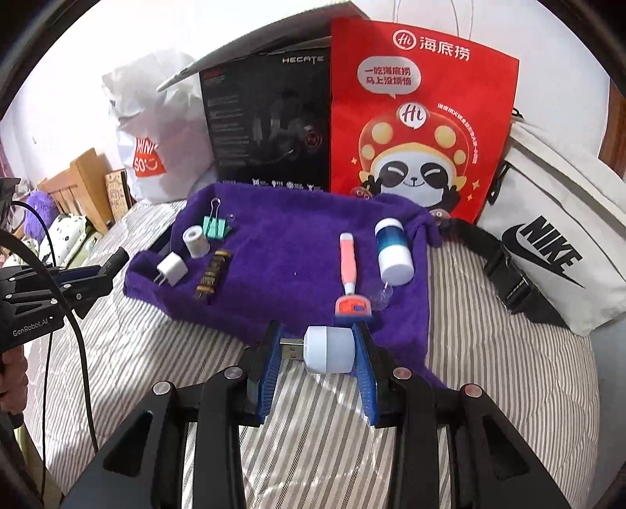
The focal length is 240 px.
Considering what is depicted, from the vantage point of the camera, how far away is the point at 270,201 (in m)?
0.336

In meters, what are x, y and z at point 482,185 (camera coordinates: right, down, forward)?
(0.224, -0.109, 0.258)

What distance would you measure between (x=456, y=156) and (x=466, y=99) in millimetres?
78

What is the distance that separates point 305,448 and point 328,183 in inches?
13.34

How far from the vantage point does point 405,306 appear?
228 millimetres

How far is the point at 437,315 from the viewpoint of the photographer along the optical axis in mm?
228

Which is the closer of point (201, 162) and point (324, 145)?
point (324, 145)

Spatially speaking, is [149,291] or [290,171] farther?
[290,171]

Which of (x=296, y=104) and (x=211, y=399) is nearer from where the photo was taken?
(x=211, y=399)

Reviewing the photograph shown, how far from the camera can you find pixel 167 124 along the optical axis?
0.272 m

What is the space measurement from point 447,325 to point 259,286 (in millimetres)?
206

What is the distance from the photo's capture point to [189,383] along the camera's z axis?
184 mm

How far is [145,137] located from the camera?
26.2cm

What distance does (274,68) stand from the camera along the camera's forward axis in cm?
23.6

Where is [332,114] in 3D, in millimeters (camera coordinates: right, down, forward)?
(19, -192, 261)

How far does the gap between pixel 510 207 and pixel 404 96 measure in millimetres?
198

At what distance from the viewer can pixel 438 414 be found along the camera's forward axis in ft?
0.198

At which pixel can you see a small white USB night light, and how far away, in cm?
(328, 349), 9.9 cm
